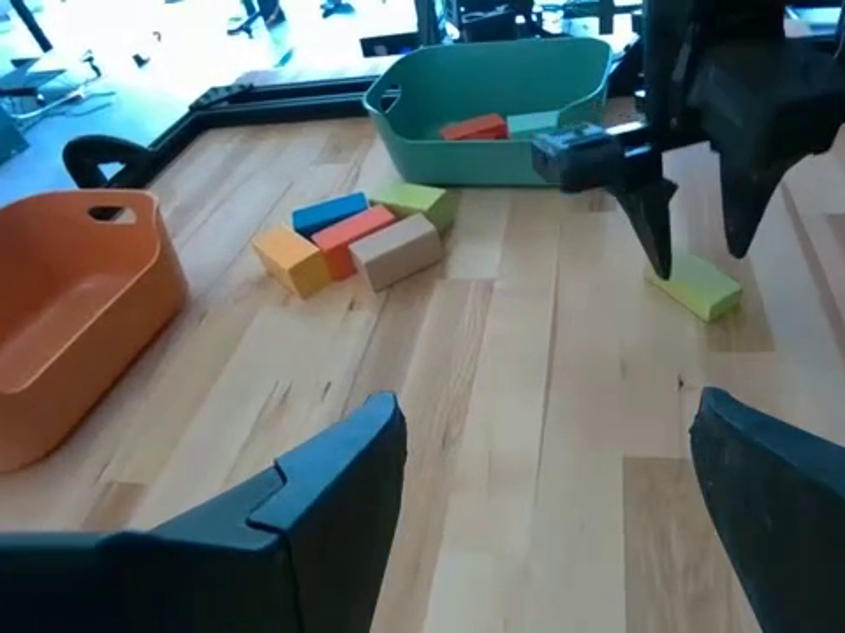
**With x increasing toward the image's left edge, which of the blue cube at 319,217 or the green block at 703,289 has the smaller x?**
the green block

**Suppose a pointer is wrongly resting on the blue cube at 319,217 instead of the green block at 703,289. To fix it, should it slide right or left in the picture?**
right

